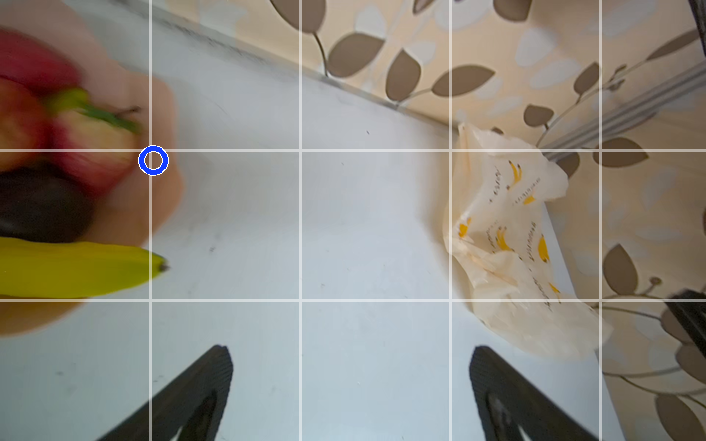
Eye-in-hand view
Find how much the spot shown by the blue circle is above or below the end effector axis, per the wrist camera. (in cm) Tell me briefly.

Looks like 3.2 cm up.

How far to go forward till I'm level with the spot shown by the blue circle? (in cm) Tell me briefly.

Estimated 15.7 cm.

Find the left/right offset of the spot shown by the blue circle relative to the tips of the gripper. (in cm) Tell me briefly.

17.8 cm left, roughly.

